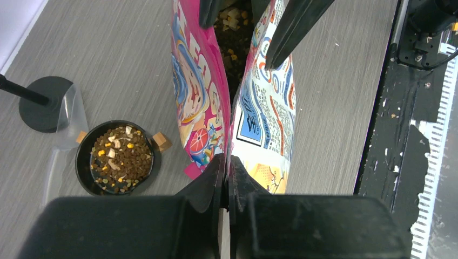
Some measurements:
L/R offset from the gripper to the black bowl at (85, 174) (m; positive means left):
+0.23
end effector tip to the bag at (256, 138) distance (m):
0.04
approach-axis distance from the jaw tips to the black bowl (m):
0.11
